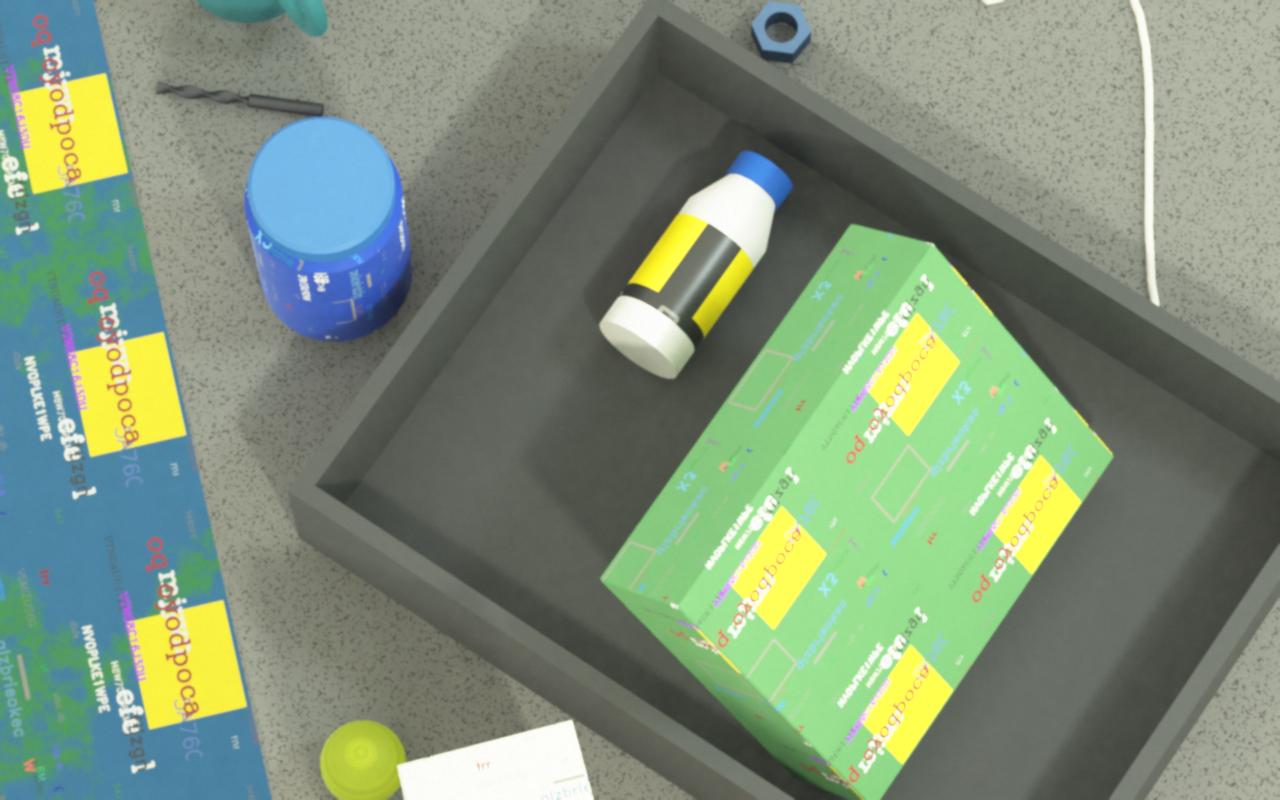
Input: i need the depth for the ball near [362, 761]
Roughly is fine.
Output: 2.3 m
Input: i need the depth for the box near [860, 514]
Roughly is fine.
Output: 2.3 m
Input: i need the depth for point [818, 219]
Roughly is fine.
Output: 2.4 m
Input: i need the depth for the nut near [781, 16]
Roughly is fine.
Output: 2.5 m
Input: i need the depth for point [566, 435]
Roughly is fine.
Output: 2.4 m
